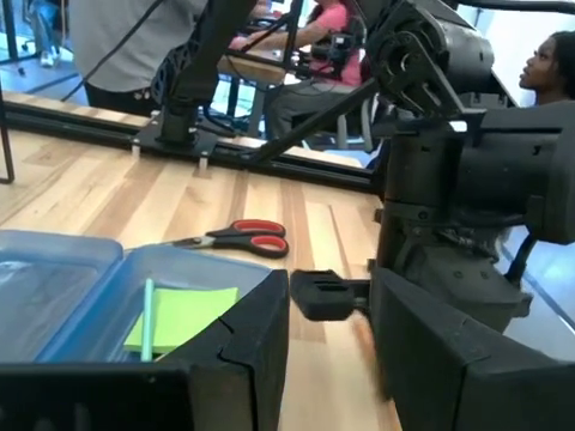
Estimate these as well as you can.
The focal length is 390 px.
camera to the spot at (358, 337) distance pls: ~14.3 in.
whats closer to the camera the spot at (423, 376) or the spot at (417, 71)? The spot at (423, 376).
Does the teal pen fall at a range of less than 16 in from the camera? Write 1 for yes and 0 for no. 1
